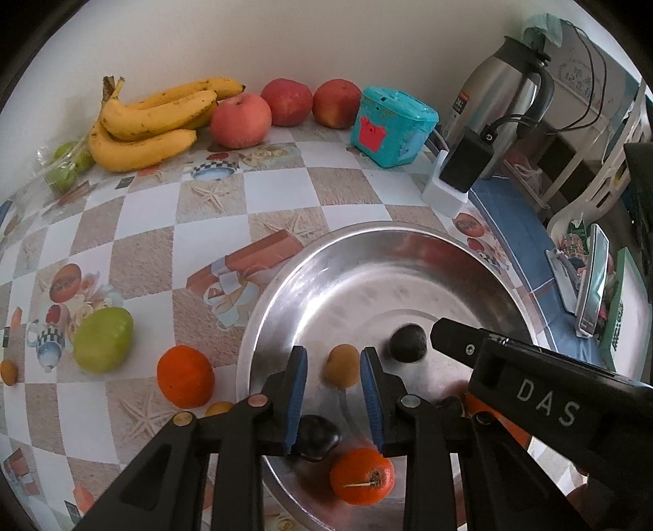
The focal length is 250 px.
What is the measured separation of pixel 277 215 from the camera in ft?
0.687

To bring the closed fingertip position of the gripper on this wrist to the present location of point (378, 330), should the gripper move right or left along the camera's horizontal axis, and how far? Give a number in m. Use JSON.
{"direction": "right", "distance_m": 0.035}

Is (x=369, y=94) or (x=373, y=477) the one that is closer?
(x=373, y=477)

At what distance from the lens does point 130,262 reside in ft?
0.523

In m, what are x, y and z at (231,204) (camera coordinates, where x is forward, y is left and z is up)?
(0.205, 0.090, 0.074)

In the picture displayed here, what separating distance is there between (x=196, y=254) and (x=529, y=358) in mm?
208

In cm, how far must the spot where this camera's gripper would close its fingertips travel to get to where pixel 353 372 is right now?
2.8

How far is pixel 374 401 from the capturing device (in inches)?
3.25

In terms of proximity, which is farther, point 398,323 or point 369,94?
point 369,94

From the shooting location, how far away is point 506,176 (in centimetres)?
39.8

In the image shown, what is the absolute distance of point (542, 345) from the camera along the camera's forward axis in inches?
8.03

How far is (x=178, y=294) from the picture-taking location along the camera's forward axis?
0.159 m

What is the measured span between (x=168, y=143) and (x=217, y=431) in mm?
289

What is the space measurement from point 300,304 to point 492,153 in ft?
0.783

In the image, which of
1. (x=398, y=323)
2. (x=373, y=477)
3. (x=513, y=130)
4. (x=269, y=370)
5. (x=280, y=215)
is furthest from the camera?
(x=513, y=130)

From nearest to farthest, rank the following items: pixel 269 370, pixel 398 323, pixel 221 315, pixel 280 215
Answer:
1. pixel 269 370
2. pixel 221 315
3. pixel 398 323
4. pixel 280 215

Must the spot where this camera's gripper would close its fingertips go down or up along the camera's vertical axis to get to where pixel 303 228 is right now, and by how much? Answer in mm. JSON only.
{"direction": "up", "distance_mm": 85}

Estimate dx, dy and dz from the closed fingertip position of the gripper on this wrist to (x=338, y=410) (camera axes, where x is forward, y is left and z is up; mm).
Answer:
(17, -5, -44)

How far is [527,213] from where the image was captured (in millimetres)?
342

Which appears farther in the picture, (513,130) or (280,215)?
(513,130)

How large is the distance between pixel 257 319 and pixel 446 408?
0.137 metres

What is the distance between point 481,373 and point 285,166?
10.15 inches

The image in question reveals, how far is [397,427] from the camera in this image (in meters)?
0.069

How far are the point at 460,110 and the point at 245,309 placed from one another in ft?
1.377

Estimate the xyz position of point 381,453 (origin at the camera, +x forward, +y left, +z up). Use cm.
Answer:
(6.6, -1.6, -5.3)

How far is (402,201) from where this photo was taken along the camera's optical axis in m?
0.256

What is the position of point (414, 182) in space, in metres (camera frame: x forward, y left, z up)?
(0.282, -0.105, 0.131)
